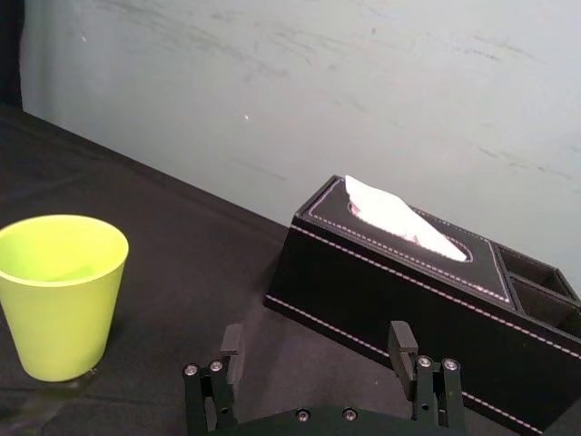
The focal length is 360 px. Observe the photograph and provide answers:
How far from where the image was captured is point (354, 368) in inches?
11.23

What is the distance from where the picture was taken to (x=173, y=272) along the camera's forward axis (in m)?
0.32

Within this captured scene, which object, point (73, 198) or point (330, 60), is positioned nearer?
point (73, 198)

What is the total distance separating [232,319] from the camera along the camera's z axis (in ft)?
0.96

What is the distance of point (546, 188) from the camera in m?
0.56

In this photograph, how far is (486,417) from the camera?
0.920 feet

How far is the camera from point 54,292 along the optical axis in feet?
0.54

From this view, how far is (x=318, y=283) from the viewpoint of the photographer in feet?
0.95

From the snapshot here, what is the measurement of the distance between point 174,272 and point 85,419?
0.456ft

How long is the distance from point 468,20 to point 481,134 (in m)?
0.17

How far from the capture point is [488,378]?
0.877ft

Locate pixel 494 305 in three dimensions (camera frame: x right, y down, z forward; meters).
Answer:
(0.139, 0.057, 0.246)

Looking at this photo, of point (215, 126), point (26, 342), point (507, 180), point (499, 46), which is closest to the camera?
point (26, 342)

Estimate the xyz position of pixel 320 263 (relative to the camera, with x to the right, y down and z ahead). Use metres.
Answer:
(0.021, 0.031, 0.281)

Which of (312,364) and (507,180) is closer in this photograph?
(312,364)

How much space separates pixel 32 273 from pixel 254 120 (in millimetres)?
541

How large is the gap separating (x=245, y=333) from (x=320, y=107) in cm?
46.9

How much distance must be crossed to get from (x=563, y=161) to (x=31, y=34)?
1.07 metres

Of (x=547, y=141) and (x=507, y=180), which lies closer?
(x=547, y=141)

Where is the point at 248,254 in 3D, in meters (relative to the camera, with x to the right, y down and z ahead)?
(-0.048, 0.032, 0.375)

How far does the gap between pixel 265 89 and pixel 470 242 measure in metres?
0.47

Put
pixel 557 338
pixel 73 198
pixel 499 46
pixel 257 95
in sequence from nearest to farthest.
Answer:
pixel 557 338
pixel 73 198
pixel 499 46
pixel 257 95

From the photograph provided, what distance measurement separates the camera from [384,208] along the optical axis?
0.31 meters
